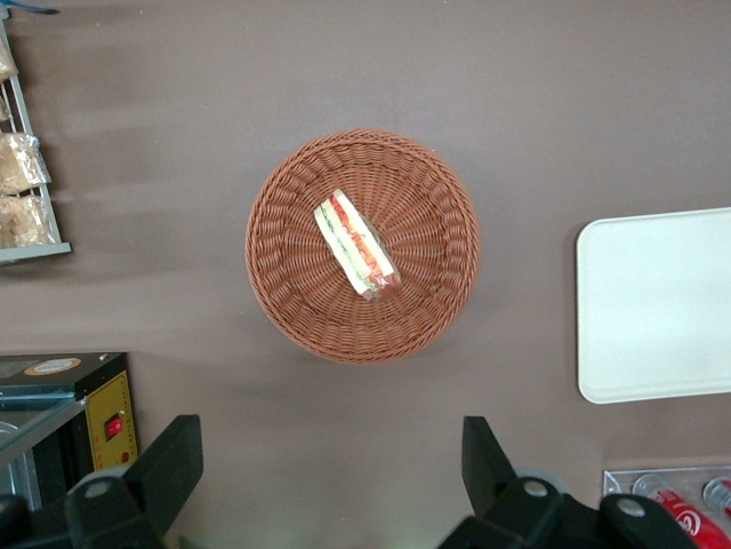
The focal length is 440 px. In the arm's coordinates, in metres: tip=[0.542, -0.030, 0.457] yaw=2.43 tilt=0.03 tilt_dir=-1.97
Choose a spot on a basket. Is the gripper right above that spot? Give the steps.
Basket: pixel (286, 292)
Spot straight below the gripper: (358, 286)
Gap right in the image ≈ -0.100 m
Gap up in the image ≈ -0.023 m
Image right, in the arm's axes = (cos(yaw), sin(yaw)) = (cos(2.43), sin(2.43)) = (-0.757, 0.653)
Image up, in the arm's axes = (-sin(yaw), cos(yaw)) = (-0.653, -0.757)
Move = gap right × image right + gap up × image up = -0.100 × (-0.757, 0.653) + (-0.023) × (-0.653, -0.757) = (0.091, -0.048) m
New position = tip + move = (0.542, -0.030) + (0.091, -0.048) = (0.633, -0.078) m
Distance to move = √(0.091² + (-0.048)²) = 0.103 m
Lined up (within 0.02 m)? 0.103 ≥ 0.02, so no
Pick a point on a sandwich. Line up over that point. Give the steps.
Sandwich: pixel (355, 245)
Spot straight below the gripper: (358, 286)
Gap right in the image ≈ -0.003 m
Gap up in the image ≈ 0.043 m
Image right, in the arm's axes = (cos(yaw), sin(yaw)) = (cos(2.43), sin(2.43)) = (-0.757, 0.653)
Image up, in the arm's axes = (-sin(yaw), cos(yaw)) = (-0.653, -0.757)
Move = gap right × image right + gap up × image up = -0.003 × (-0.757, 0.653) + 0.043 × (-0.653, -0.757) = (-0.026, -0.035) m
New position = tip + move = (0.542, -0.030) + (-0.026, -0.035) = (0.516, -0.065) m
Distance to move = √((-0.026)² + (-0.035)²) = 0.044 m
Lined up before moving (within 0.02 m)? 0.044 ≥ 0.02, so no
